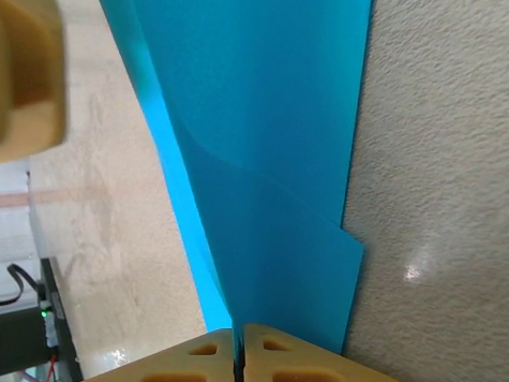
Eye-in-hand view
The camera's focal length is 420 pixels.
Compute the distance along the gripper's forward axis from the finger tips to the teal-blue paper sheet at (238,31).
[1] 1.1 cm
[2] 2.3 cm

[1] 1.1 cm

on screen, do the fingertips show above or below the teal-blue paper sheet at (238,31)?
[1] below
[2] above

[1] below

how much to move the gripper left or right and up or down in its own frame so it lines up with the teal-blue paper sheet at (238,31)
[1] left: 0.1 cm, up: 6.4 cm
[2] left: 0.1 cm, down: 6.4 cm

[1] left: 0.1 cm, up: 6.4 cm

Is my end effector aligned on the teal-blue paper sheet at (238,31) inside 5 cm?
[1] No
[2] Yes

[1] No

